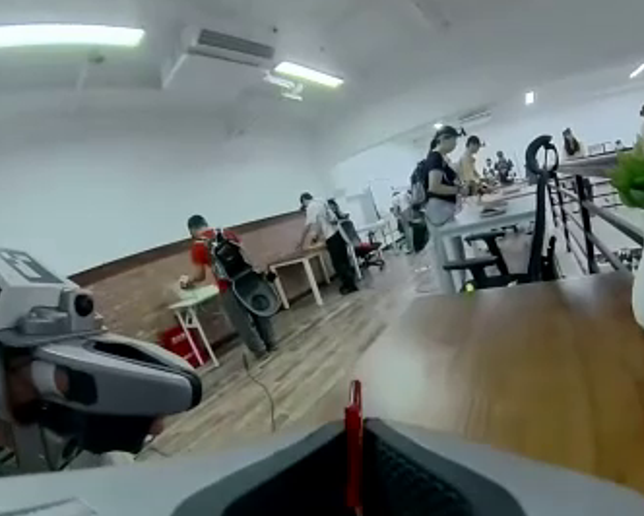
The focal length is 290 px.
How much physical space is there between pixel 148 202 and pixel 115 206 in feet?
1.200

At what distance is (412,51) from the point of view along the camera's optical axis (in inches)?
141.33

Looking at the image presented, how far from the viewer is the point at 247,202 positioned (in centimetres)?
406.9

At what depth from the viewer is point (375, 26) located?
10.088ft

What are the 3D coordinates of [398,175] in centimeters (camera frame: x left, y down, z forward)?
(-125.7, -140.0, 473.3)

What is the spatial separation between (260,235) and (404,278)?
2079 mm

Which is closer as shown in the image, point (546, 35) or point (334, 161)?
point (546, 35)

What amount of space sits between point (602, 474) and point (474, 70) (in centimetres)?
446.7

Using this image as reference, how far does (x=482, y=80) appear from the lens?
324.2 centimetres

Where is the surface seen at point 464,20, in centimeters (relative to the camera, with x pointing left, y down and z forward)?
(-176.3, -322.2, 305.3)

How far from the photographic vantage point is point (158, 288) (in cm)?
306.1

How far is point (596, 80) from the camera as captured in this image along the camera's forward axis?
3.267m

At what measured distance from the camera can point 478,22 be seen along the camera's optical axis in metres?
2.960

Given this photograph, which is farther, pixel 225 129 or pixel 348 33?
pixel 225 129

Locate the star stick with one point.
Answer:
[354,452]

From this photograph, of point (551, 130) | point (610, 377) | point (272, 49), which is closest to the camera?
point (610, 377)

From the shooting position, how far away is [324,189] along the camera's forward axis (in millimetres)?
5182

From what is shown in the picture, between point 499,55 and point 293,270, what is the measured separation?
418.0cm
